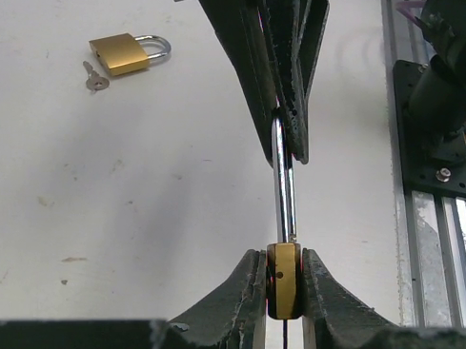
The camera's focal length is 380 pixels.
the padlock @ (120, 53) long side = 7.3 cm.
depth at the padlock @ (120, 53) = 35.4 cm.
camera range to the silver key = 34.6 cm.
